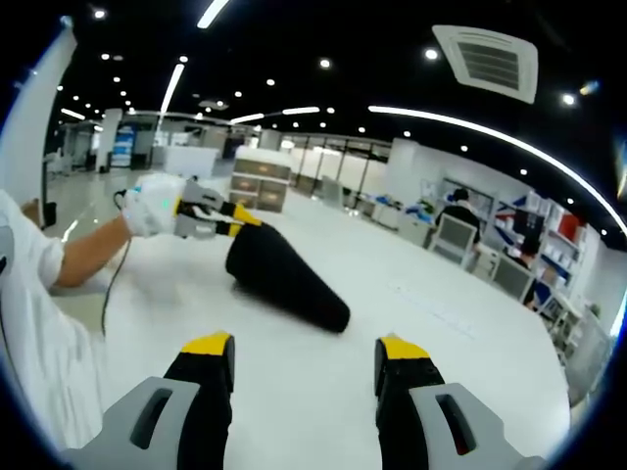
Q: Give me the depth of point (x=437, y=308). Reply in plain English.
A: Somewhere near 42.0cm.
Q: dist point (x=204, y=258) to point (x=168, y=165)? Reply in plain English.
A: roughly 103.5cm
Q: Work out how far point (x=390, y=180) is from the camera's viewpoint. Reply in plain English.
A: Maybe 484.3cm.
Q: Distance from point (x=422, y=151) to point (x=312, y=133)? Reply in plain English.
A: It comes to 306.4cm.
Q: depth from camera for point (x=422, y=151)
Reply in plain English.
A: Roughly 417.6cm.
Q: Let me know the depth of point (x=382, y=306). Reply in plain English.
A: Depth: 39.1cm.
